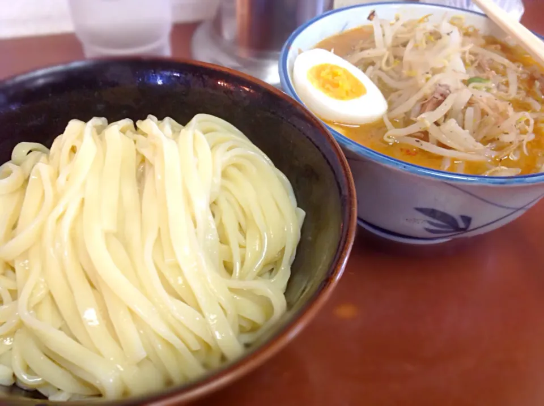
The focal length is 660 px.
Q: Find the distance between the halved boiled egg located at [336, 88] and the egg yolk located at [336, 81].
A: Roughly 0.4cm.
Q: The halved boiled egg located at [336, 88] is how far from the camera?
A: Somewhere near 34.7cm.
